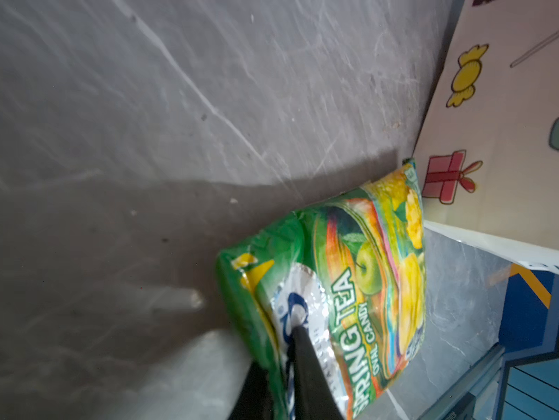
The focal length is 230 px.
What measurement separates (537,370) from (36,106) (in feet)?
2.50

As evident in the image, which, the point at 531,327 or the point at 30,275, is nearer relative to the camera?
the point at 30,275

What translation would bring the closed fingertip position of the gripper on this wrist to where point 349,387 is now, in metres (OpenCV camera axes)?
(0.029, 0.023, 0.008)

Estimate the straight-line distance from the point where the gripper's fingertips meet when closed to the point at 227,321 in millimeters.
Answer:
28

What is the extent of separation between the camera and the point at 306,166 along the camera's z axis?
4.79 inches

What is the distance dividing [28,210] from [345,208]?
0.360ft

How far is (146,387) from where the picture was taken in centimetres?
9.2

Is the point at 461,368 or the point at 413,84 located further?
the point at 461,368

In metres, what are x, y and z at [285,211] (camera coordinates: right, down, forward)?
(0.003, 0.000, 0.117)

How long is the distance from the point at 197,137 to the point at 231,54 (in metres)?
0.03

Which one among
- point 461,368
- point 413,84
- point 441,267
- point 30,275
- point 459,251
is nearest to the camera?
point 30,275

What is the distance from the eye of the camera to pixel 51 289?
0.238ft

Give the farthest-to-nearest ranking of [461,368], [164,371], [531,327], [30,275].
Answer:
1. [531,327]
2. [461,368]
3. [164,371]
4. [30,275]

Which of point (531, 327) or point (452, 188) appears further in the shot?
point (531, 327)

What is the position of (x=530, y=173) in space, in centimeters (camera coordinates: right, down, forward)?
(12.9, -1.7, 11.6)

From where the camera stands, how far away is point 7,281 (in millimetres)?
67

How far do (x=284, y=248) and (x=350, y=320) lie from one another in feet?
0.15

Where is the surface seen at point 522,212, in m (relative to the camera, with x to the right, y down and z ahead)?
(0.125, 0.001, 0.117)

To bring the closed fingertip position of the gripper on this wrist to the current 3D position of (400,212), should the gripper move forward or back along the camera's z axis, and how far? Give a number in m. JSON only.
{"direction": "forward", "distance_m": 0.034}

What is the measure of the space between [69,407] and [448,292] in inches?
12.54

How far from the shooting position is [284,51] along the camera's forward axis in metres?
0.10

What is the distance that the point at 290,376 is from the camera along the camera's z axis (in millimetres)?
80

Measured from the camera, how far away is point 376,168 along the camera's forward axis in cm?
15.5

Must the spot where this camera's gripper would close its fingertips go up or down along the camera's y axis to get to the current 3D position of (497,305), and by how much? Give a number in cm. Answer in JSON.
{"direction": "down", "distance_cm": 10.7}

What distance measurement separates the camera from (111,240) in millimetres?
79

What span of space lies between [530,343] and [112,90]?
73.4 cm

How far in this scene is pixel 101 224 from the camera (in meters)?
0.08
